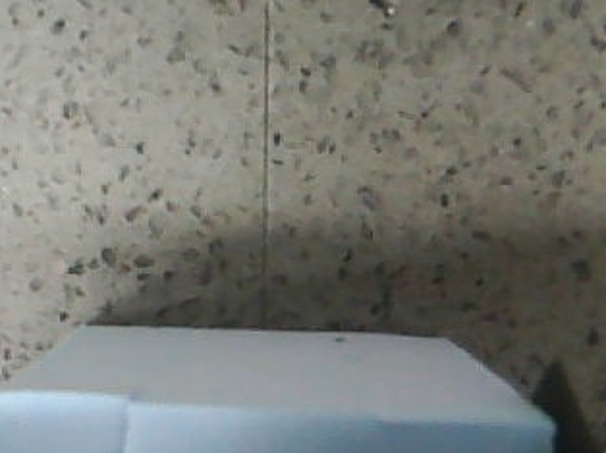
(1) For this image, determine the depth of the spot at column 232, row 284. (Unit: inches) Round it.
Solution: The depth is 6 in.
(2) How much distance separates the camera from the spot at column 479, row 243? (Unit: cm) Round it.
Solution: Roughly 16 cm from the viewpoint.
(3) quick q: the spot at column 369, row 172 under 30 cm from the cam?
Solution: yes
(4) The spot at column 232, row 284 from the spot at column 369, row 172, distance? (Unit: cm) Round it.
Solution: It comes to 3 cm.
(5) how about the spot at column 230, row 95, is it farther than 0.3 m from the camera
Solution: no
